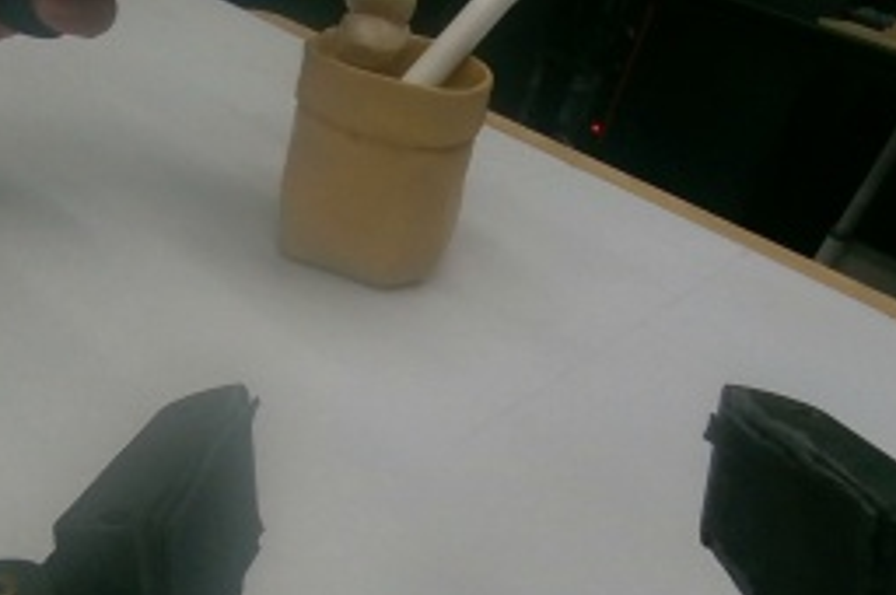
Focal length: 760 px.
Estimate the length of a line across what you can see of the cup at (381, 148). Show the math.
True span ~ 8.7 cm
Endpoints: (356, 278), (399, 62)
Apparent span = sqrt((399 - 356)**2 + (278 - 62)**2) = 220 px
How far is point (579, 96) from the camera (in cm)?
191.7
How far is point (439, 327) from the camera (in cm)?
28.1
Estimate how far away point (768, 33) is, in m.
1.030
